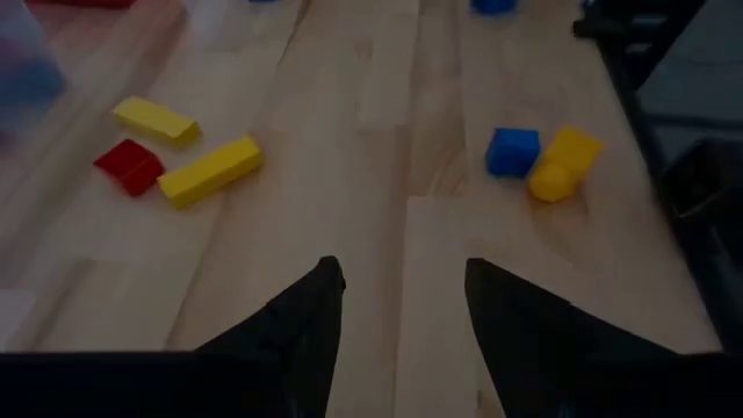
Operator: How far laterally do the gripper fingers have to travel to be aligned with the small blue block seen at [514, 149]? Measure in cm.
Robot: 9.3 cm right
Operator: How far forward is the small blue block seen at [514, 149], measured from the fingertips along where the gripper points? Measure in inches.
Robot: 7.1 in
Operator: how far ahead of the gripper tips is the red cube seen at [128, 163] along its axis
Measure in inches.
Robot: 6.8 in
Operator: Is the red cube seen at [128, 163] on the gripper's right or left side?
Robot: left
